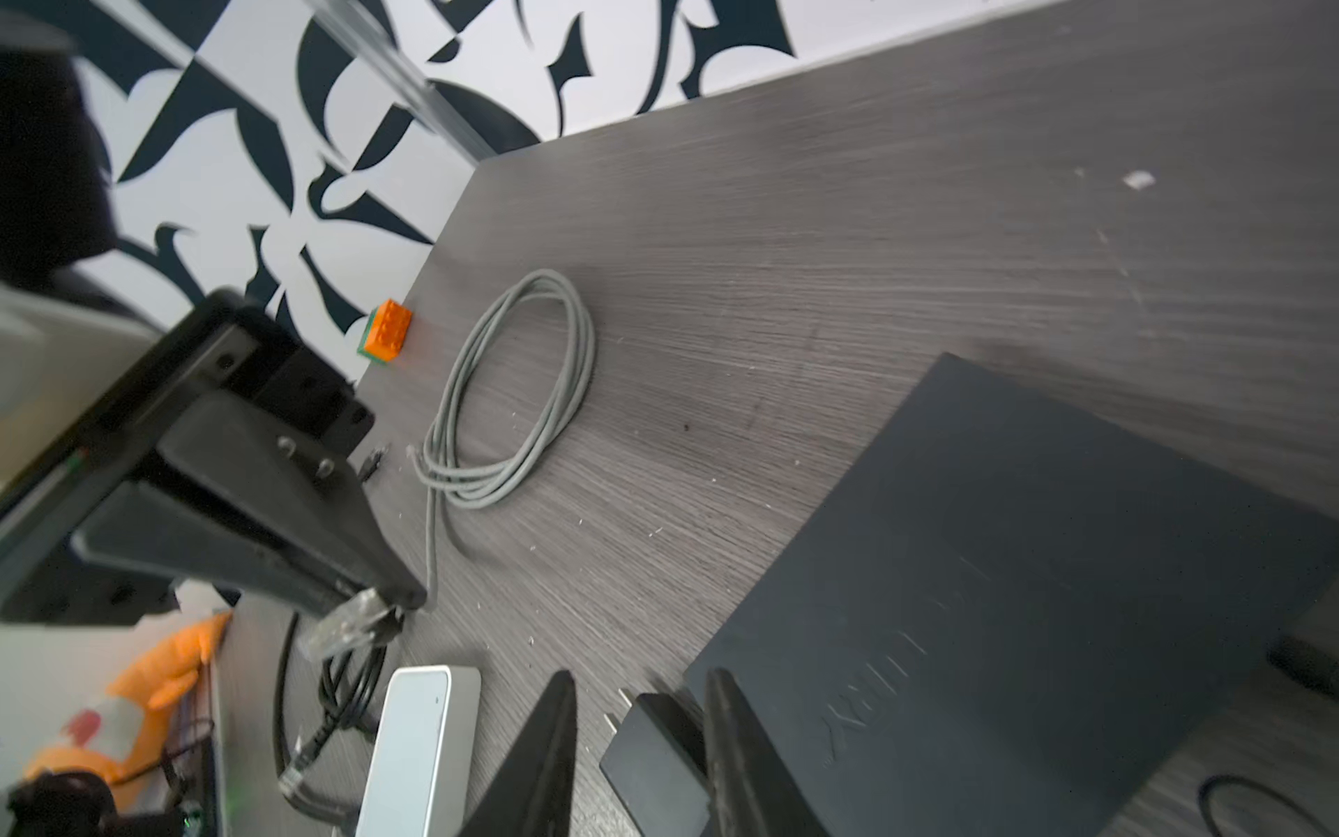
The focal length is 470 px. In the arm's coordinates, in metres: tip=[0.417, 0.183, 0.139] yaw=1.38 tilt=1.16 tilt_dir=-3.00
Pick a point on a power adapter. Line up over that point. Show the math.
Power adapter: pixel (656, 754)
Where the gripper would land: (806, 712)
Offset right in the picture ≈ -0.063 m
Offset up in the picture ≈ -0.010 m
Picture right, in the arm's axes = (cos(yaw), sin(yaw)) = (cos(1.38), sin(1.38)) = (0.190, 0.982)
Picture up, in the arm's axes = (-sin(yaw), cos(yaw)) = (-0.982, 0.190)
Move = offset right × picture right + offset up × picture up = -0.063 × (0.190, 0.982) + (-0.010) × (-0.982, 0.190) = (-0.002, -0.064) m
New position = tip + move = (0.417, 0.183) + (-0.002, -0.064) = (0.415, 0.119) m
Distance to move = √((-0.002)² + (-0.064)²) = 0.064 m
Lined up before moving (within 0.02 m)? 0.064 ≥ 0.02, so no
